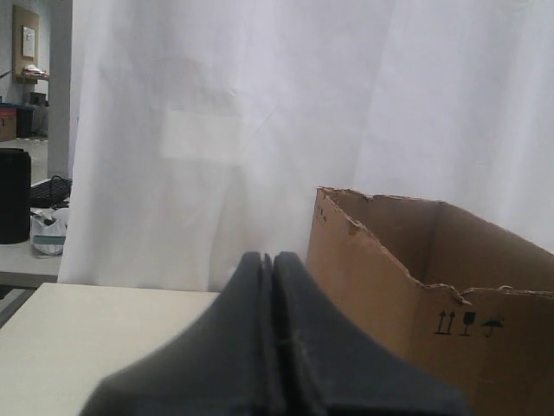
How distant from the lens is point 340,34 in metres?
0.611

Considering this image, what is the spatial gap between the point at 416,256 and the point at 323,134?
0.745ft

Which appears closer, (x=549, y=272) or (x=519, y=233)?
(x=549, y=272)

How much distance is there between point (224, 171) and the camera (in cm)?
64.7

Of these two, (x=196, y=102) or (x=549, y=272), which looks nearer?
(x=549, y=272)

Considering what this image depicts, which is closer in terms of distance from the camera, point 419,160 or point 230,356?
point 230,356

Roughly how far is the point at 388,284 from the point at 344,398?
307mm

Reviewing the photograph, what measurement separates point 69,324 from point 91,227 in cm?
14.5

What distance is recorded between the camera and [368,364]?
2.58 inches

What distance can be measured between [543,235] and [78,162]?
745 millimetres

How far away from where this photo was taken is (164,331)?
0.584m

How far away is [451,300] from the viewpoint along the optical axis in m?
0.300

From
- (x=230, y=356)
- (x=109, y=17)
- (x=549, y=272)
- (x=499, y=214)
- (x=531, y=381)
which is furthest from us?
(x=499, y=214)

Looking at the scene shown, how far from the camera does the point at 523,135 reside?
671 mm

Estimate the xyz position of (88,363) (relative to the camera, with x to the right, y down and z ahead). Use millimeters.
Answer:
(-218, 204, 502)

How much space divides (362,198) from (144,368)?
53.2 cm

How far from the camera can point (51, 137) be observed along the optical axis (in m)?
0.794

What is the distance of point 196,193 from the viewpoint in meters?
0.654

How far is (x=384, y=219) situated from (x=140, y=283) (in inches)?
15.58

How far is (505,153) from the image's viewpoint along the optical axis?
2.221ft

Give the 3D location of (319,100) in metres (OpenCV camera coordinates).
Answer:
(0.066, -0.130, 0.632)

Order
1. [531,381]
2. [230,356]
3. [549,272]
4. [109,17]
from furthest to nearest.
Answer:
[109,17], [549,272], [531,381], [230,356]

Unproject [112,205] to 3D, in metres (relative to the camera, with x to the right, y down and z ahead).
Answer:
(-0.247, 0.026, 0.646)
